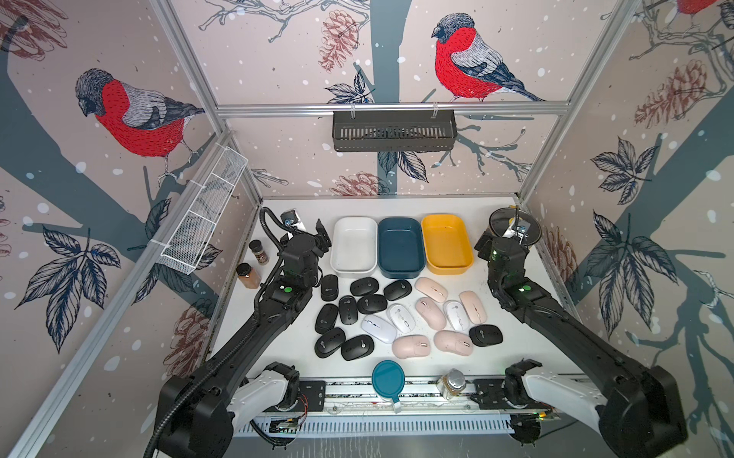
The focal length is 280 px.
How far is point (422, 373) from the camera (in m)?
0.789
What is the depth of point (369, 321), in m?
0.861
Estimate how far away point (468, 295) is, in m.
0.929
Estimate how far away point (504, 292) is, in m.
0.608
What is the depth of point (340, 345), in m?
0.810
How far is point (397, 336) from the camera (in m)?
0.846
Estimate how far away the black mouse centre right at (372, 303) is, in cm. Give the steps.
True span ≈ 10.1 cm
Endpoints: (357, 303), (388, 303)
Apparent span = 388 - 357 = 31 px
Depth = focal length · true span / apparent span = 280 · 10.1 / 31 = 91.2 cm
